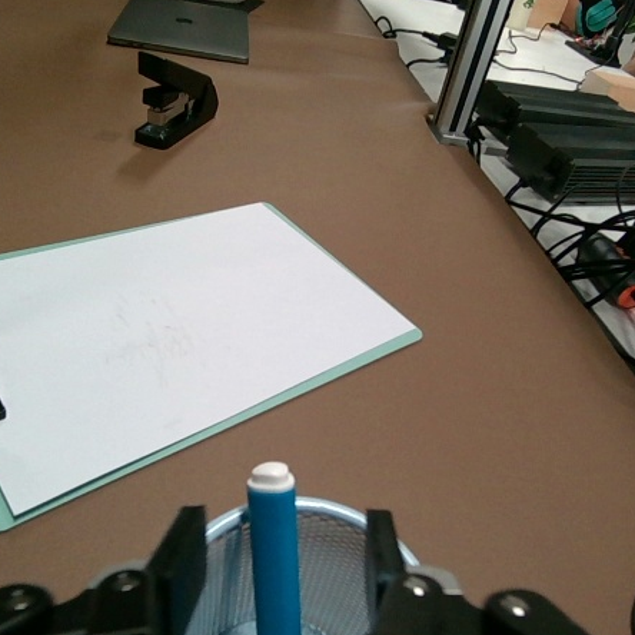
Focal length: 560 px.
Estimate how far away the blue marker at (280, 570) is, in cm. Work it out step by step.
True size ≈ 1.3 cm
Opposite edges: (253, 572), (299, 569)
Size in pixels = sqrt((299 - 253)^2 + (572 - 569)^2) = 46 px
Distance = focal length * true size / size in pixels = 560 * 1.3 / 46 = 15.8 cm
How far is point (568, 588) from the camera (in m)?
0.29
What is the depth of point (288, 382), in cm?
36.6
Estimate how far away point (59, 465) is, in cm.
28.8
